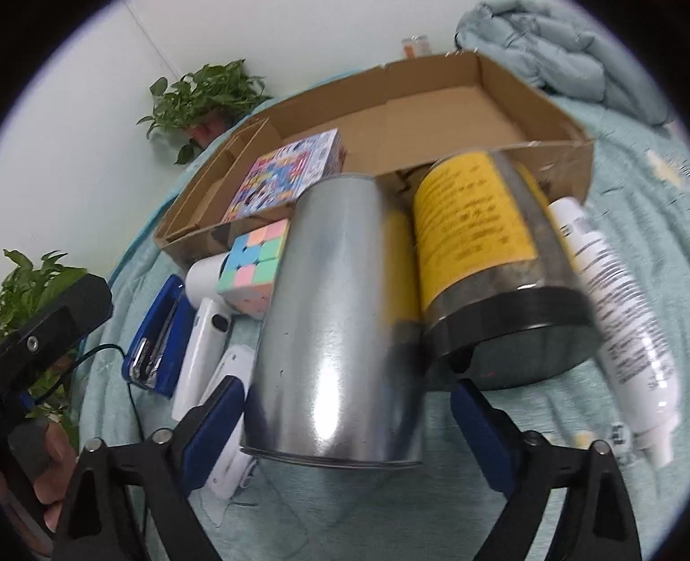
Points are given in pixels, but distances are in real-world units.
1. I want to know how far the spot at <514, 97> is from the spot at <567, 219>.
Approx. 207mm.
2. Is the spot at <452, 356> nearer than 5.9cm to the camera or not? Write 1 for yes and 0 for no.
0
